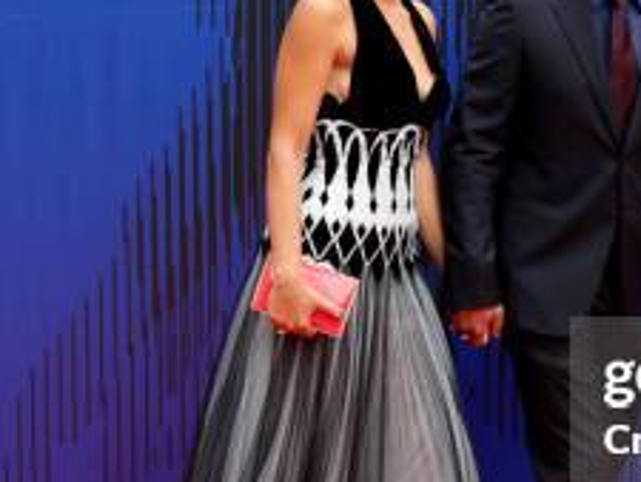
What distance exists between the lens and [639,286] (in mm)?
3253

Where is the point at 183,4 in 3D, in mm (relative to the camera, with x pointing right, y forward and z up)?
(-311, 3791, 540)

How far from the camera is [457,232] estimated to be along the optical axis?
321cm

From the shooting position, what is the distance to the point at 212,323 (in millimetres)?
3876

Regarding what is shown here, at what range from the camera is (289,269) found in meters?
3.14

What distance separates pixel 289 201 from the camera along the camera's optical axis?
3.16 m

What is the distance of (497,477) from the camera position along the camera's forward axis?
3.84 metres

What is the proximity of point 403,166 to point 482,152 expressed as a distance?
173mm

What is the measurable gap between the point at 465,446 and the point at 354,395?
0.83ft

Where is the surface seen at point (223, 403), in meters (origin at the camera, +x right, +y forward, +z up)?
(-0.19, 3.28, -0.32)

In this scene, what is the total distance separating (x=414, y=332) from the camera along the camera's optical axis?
3274 millimetres

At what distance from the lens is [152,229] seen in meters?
3.86

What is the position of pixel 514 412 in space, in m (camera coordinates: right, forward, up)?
(0.45, 3.82, -0.40)

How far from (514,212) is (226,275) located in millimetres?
865

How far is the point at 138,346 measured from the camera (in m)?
3.90

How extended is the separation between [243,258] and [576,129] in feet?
3.19

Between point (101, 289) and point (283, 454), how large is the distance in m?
0.87
